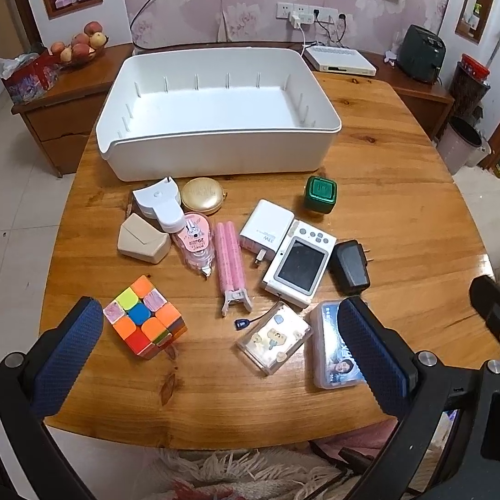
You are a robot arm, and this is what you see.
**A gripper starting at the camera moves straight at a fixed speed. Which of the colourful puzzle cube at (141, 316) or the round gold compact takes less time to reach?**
the colourful puzzle cube

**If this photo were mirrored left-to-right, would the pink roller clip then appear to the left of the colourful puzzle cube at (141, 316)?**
yes

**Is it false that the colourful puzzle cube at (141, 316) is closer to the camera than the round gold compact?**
no

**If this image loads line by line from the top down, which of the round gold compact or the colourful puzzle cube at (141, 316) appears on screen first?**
the round gold compact

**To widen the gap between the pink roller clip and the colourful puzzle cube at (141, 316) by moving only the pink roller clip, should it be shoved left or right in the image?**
right

